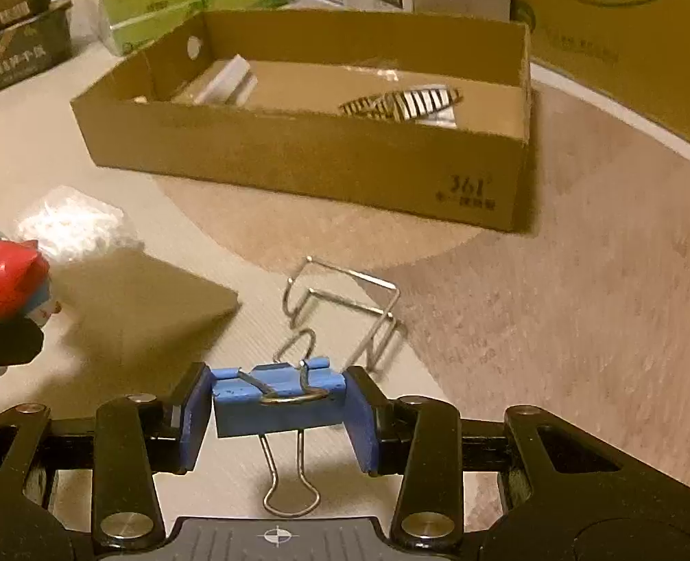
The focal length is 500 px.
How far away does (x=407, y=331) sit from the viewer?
0.26 m

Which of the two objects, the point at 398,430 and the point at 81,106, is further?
the point at 81,106

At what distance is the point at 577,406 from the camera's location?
0.22 m

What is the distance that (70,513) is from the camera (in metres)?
0.18

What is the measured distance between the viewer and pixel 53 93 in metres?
0.51

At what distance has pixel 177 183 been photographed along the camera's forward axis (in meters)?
0.35

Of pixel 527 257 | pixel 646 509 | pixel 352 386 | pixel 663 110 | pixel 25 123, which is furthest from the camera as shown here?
pixel 25 123

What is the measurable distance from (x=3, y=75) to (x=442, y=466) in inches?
28.87

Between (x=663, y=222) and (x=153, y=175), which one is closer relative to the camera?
(x=663, y=222)

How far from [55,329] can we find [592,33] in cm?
49.8

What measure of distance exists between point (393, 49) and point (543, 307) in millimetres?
297

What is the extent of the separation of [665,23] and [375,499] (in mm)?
417

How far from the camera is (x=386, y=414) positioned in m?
0.10

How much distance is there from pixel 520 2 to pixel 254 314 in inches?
16.68

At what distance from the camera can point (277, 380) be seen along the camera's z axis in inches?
5.11

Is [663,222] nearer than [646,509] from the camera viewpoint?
No

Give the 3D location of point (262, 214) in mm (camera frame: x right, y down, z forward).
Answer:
(-52, -42, 323)

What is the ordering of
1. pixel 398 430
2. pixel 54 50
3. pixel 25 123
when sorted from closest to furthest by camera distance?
pixel 398 430 < pixel 25 123 < pixel 54 50

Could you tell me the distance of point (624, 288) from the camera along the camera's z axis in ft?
0.87

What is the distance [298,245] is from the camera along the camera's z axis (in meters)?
0.30

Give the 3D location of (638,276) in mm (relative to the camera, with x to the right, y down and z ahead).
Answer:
(177, 0, 271)

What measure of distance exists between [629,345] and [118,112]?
1.179 ft

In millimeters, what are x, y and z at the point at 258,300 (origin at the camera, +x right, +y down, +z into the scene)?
(-46, 11, 274)
